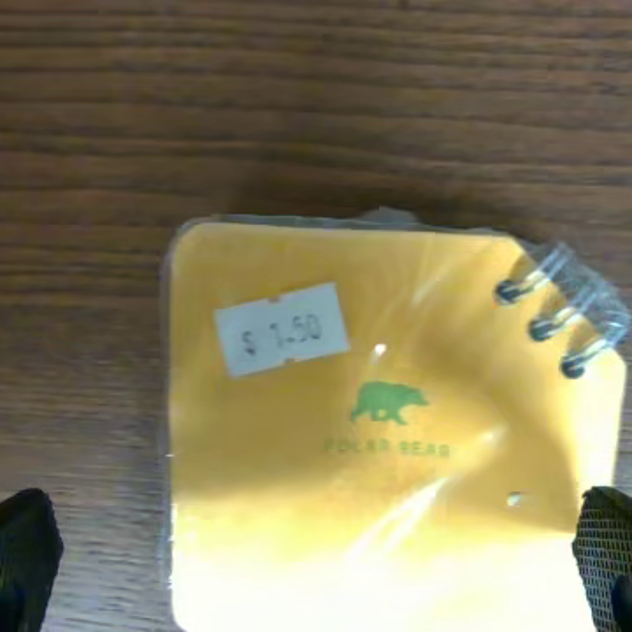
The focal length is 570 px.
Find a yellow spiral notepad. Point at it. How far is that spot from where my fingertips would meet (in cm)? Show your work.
Where the fingertips would meet: pixel (318, 519), depth ≈ 9.5 cm
Yellow spiral notepad: pixel (395, 441), depth ≈ 9.9 cm
Forward = object depth - fingertip depth = 9.9 - 9.5 = 0.4 cm
Right of the fingertips ≈ 1.3 cm
Down from the fingertips ≈ -1.2 cm
Distance = √(forward² + right² + down²) = √(0.4² + 1.3² + (-1.2)²) = 1.8 cm
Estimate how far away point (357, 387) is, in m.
0.10
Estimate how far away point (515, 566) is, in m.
0.10
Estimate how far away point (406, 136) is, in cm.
11.5
